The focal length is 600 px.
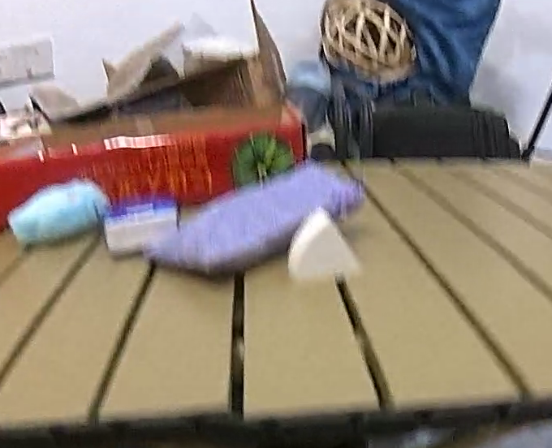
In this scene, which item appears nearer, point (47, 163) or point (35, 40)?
point (47, 163)

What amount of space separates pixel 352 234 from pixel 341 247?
9.5 cm

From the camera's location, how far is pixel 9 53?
4.028 ft

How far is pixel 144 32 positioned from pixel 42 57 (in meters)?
0.232

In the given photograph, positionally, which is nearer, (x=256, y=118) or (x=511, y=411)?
(x=511, y=411)

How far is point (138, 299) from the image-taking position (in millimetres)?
354

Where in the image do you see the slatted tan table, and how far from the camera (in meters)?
(307, 335), 0.284 meters

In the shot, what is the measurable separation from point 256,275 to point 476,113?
705 millimetres

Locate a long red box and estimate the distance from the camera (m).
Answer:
[135,168], 0.543 m

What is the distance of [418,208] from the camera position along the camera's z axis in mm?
512

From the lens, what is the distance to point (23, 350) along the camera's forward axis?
29.2 centimetres

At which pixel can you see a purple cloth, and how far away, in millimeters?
[254,225], 383 millimeters

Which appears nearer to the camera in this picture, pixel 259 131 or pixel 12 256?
pixel 12 256

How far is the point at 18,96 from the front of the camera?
1256 millimetres

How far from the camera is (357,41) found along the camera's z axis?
1.106 m

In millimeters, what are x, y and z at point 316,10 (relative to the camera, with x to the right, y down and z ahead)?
(78, -465, 1242)

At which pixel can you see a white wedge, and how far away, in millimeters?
(320, 258), 350 millimeters

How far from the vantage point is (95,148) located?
53.9cm

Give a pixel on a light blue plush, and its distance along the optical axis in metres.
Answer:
(58, 212), 0.473 metres

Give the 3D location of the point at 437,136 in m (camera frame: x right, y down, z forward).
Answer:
(0.246, -0.142, 0.913)

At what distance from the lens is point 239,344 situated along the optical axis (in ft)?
0.952

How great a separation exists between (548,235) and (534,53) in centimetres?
102.7
